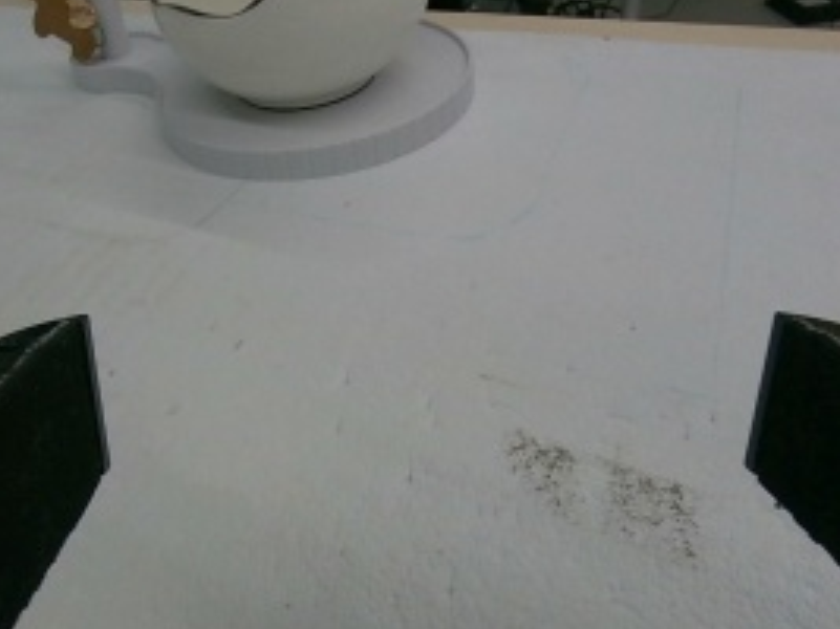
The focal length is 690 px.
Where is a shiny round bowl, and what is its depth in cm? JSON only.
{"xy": [284, 11], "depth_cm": 27.5}
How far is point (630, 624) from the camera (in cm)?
15.6
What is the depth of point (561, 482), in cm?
18.4
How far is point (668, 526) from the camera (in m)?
0.171
